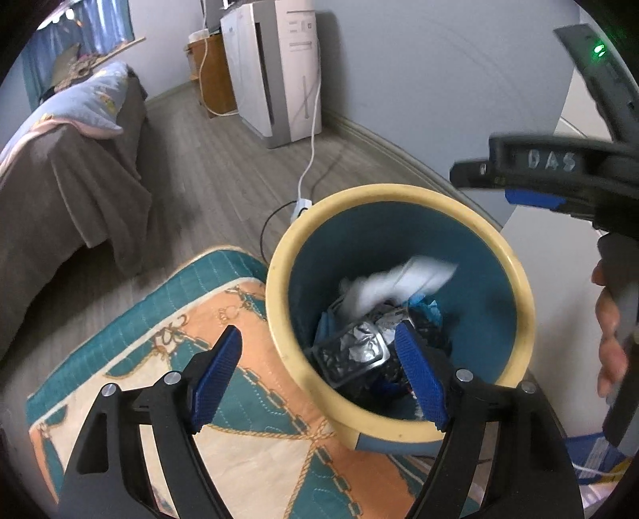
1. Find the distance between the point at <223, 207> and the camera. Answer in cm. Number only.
65.9
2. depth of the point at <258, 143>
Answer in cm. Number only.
86.9
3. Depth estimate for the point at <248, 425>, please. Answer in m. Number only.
0.159
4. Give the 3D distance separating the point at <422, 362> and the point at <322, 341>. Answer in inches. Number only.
10.5
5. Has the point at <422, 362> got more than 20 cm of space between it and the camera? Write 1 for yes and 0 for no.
0
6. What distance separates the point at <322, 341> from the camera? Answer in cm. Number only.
33.7
